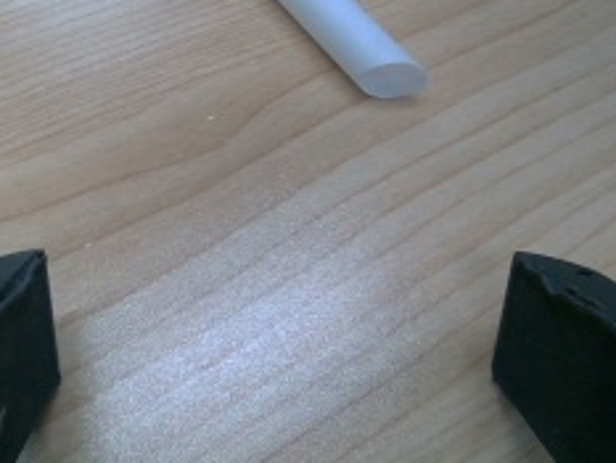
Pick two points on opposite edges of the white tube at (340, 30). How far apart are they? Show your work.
True size ≈ 1.1 cm
Endpoints: (323, 48), (361, 11)
Size in pixels = √((361 - 323)² + (48 - 11)²) = 53 px
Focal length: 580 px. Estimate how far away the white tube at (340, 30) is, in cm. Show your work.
Depth = focal length × true size / size in pixels = 580 × 1.1 / 53 = 12.0 cm
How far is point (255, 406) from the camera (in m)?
0.10
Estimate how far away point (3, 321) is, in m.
0.07
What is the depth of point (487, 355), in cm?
10.5
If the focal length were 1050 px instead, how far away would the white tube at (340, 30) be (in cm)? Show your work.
Depth = focal length × true size / size in pixels = 1050 × 1.1 / 53 = 21.8 cm
